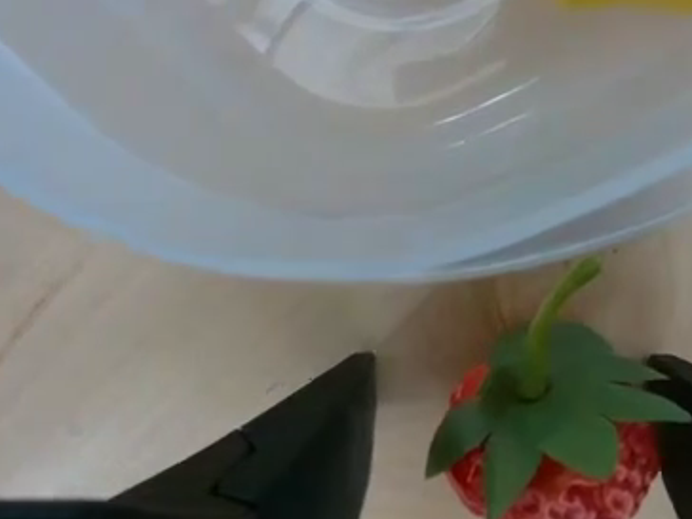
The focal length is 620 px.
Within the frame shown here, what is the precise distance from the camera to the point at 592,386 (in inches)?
3.45

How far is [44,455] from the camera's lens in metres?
0.12

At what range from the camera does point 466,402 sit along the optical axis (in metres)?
0.10

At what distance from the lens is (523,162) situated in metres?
0.10

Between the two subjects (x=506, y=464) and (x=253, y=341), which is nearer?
(x=506, y=464)

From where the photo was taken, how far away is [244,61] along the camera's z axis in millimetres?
104

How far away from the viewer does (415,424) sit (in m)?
0.11

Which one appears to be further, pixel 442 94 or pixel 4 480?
pixel 4 480

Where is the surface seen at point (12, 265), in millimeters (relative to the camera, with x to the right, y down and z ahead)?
(-58, 1, 118)

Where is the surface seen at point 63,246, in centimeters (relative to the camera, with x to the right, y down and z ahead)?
(-4.8, -0.2, 11.5)

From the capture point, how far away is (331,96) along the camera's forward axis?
4.06 inches

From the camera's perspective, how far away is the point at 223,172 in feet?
0.35

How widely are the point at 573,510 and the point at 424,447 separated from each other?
0.03 metres

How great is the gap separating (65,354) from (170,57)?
0.184ft

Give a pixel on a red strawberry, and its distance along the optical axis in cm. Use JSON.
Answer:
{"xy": [557, 457], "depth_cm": 8.0}

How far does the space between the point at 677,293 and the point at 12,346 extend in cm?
11.9

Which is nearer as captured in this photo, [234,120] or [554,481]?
[554,481]

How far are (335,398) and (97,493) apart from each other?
0.07m
